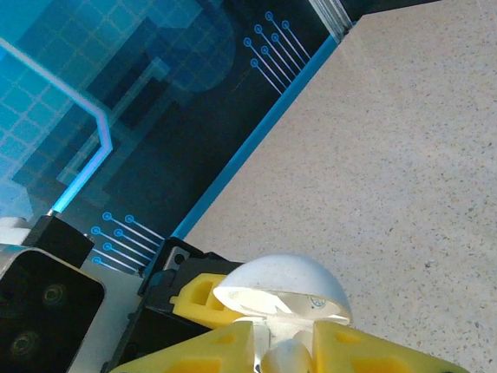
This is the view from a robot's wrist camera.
shift to point the gripper at the lid seen at [288, 286] = 0 cm right / 1 cm up
estimated depth of the lid seen at [288, 286] = 10 cm
